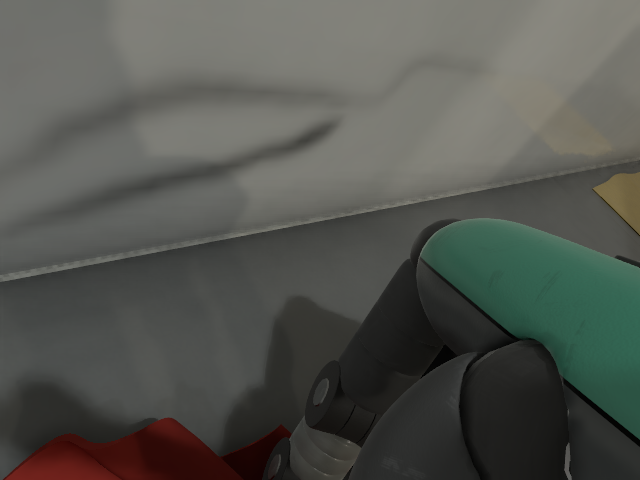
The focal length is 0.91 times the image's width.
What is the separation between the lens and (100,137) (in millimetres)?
194

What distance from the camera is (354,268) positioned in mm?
339

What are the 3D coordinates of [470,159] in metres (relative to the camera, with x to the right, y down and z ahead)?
(0.112, -0.060, 0.437)

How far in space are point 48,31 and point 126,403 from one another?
0.13 meters

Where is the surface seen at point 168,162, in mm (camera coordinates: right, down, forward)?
(-58, -30, 225)

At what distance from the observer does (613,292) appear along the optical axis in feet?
0.30

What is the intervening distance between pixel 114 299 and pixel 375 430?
16.0cm

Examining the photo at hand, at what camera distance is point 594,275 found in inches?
3.86

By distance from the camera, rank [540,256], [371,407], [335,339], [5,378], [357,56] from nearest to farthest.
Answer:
[540,256] < [371,407] < [5,378] < [357,56] < [335,339]

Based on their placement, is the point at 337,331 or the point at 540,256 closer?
the point at 540,256

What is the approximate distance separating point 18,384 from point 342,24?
0.17 metres

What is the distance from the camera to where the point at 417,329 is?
0.526ft

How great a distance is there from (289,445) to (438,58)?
0.646 feet

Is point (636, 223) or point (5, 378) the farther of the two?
point (636, 223)

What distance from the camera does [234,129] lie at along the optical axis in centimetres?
23.4

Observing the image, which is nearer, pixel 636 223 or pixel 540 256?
pixel 540 256

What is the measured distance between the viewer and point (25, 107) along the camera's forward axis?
0.17 m

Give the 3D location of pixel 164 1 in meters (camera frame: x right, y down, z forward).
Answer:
(-0.044, -0.068, 0.167)

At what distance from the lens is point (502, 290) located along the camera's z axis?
0.11 meters

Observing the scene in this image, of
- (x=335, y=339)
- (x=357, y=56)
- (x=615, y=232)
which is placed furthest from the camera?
(x=615, y=232)

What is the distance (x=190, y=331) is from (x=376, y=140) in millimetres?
144

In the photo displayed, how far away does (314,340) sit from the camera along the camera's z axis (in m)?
0.28

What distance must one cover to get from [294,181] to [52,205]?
12.5 centimetres
